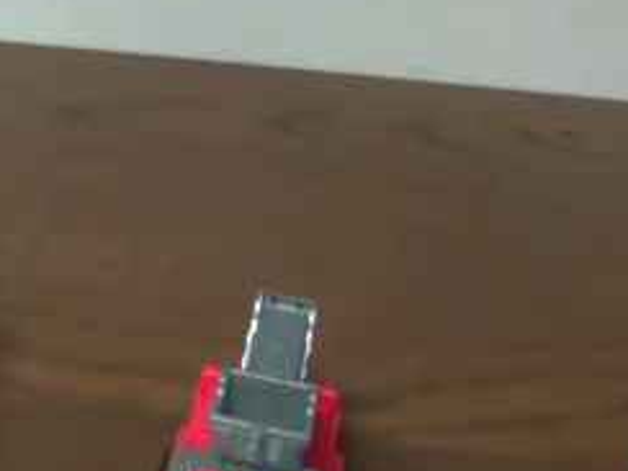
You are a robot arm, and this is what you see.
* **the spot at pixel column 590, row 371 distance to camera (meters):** 0.381
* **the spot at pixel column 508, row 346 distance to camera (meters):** 0.386
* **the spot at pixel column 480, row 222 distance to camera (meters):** 0.470
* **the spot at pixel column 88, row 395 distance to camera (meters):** 0.329
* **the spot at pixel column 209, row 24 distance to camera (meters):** 0.572
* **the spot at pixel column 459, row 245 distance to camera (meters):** 0.448
